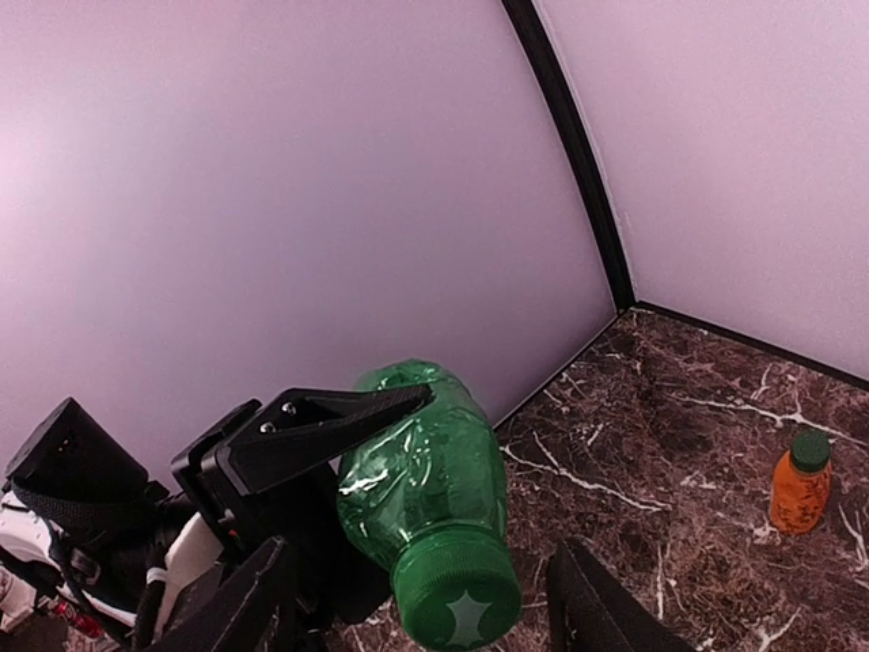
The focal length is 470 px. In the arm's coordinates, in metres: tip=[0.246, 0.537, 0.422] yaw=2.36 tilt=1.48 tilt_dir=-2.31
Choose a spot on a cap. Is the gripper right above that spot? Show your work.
Cap: at (454, 577)
Where the gripper would land: (434, 574)
Gap right in the image ≈ 0.004 m
Gap up in the image ≈ -0.001 m
Image right, in the arm's axes = (cos(yaw), sin(yaw)) = (cos(2.36), sin(2.36)) = (-0.710, 0.704)
Image up, in the arm's axes = (-sin(yaw), cos(yaw)) = (-0.704, -0.710)
Move = gap right × image right + gap up × image up = 0.004 × (-0.710, 0.704) + (-0.001) × (-0.704, -0.710) = (-0.002, 0.004) m
New position = tip + move = (0.246, 0.537) + (-0.002, 0.004) = (0.244, 0.541) m
Length of the move = √((-0.002)² + 0.004²) = 0.004 m
Lined up (within 0.02 m)? 0.004 < 0.02, so yes
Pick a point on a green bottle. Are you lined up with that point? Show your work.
Green bottle: at (424, 488)
Where the gripper would land: (434, 574)
Gap right in the image ≈ -0.006 m
Gap up in the image ≈ 0.033 m
Image right, in the arm's axes = (cos(yaw), sin(yaw)) = (cos(2.36), sin(2.36)) = (-0.710, 0.704)
Image up, in the arm's axes = (-sin(yaw), cos(yaw)) = (-0.704, -0.710)
Move = gap right × image right + gap up × image up = -0.006 × (-0.710, 0.704) + 0.033 × (-0.704, -0.710) = (-0.019, -0.028) m
New position = tip + move = (0.246, 0.537) + (-0.019, -0.028) = (0.227, 0.509) m
Length of the move = √((-0.019)² + (-0.028)²) = 0.034 m
Lined up (within 0.02 m)? 0.034 ≥ 0.02, so no
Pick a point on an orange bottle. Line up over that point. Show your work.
Orange bottle: at (804, 472)
Where the gripper would land: (434, 574)
Gap right in the image ≈ 0.230 m
Gap up in the image ≈ 0.139 m
Image right, in the arm's axes = (cos(yaw), sin(yaw)) = (cos(2.36), sin(2.36)) = (-0.710, 0.704)
Image up, in the arm's axes = (-sin(yaw), cos(yaw)) = (-0.704, -0.710)
Move = gap right × image right + gap up × image up = 0.230 × (-0.710, 0.704) + 0.139 × (-0.704, -0.710) = (-0.261, 0.063) m
New position = tip + move = (0.246, 0.537) + (-0.261, 0.063) = (-0.015, 0.600) m
Length of the move = √((-0.261)² + 0.063²) = 0.268 m
Lined up before the move (within 0.02 m)? 0.268 ≥ 0.02, so no
